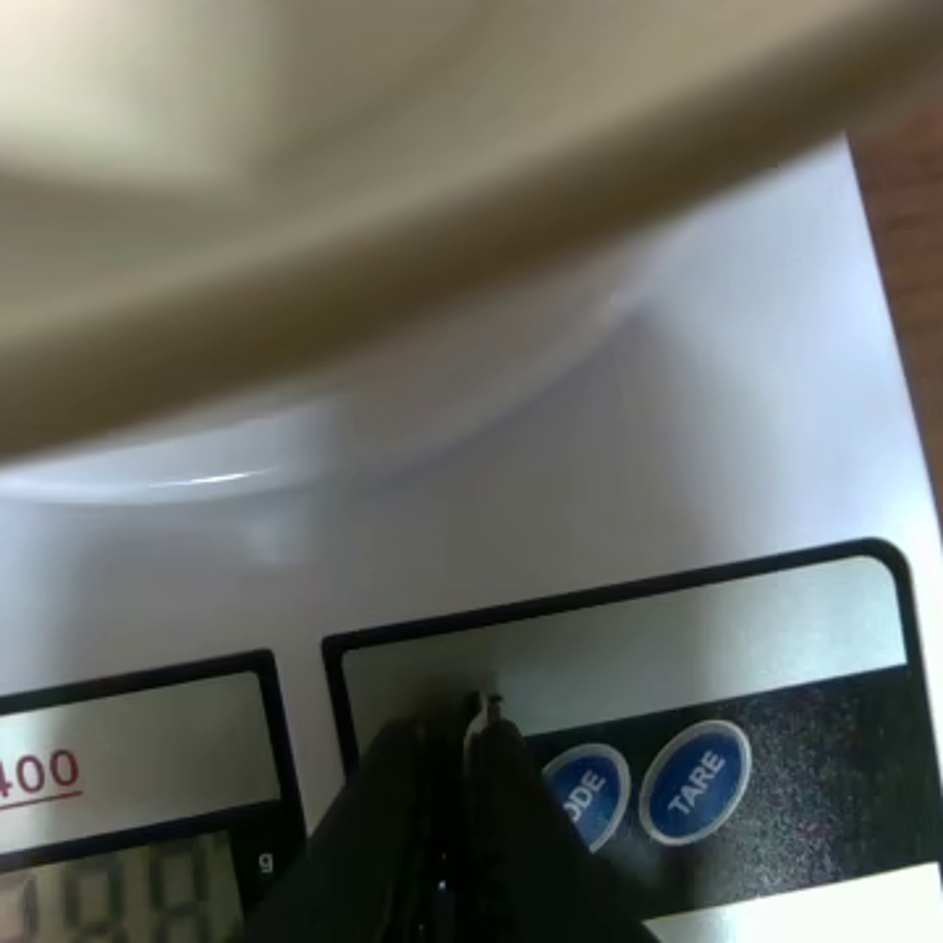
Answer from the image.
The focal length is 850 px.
Give me the width of the blue TARE button at <695, 781>, please. Use m. Digits only. 0.01
What's the range from the camera to the blue TARE button at <695, 781> (m)? Digits only. 0.10
